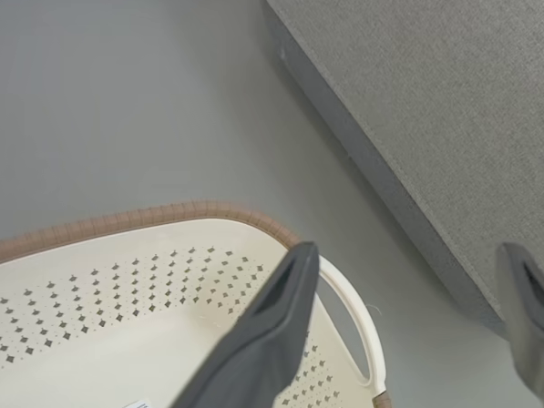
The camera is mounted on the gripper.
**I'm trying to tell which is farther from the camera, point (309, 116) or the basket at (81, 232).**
point (309, 116)

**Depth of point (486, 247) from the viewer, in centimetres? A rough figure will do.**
37 centimetres

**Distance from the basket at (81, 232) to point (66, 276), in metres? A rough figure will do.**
0.04 metres

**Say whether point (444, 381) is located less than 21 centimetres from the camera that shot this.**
no

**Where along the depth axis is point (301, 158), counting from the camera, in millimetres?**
538 millimetres

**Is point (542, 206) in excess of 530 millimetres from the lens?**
no

